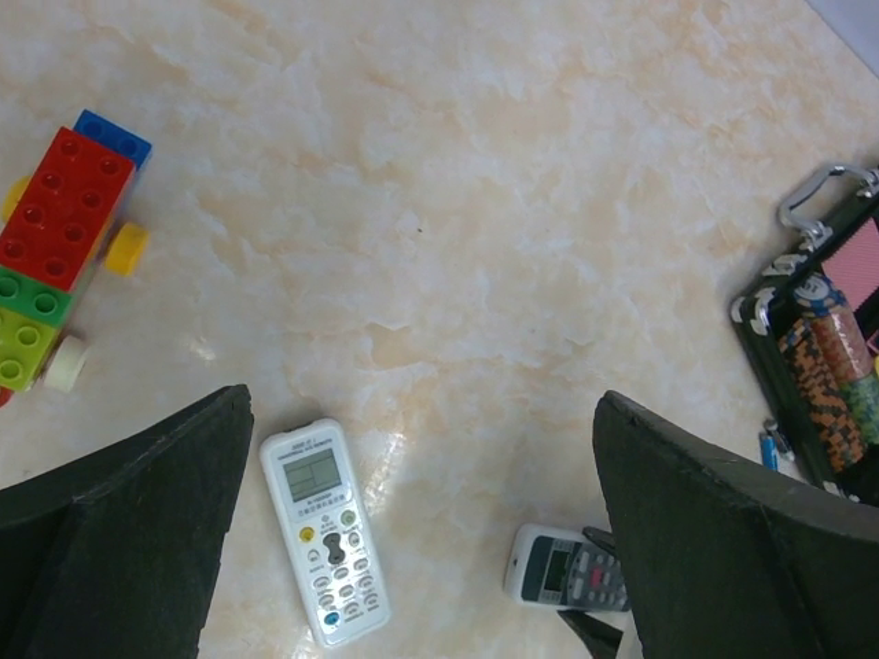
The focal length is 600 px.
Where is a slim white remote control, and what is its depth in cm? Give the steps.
Location: (315, 490)
Edges: (286, 545), (367, 521)
Size in pixels = √((367 - 286)² + (545 - 521)²) = 84 px
Physical size ≈ 4.7 cm
Distance = focal length × physical size / size in pixels = 600 × 4.7 / 84 = 33.6 cm
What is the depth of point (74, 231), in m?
0.25
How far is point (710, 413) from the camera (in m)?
0.49
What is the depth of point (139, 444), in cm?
10.6
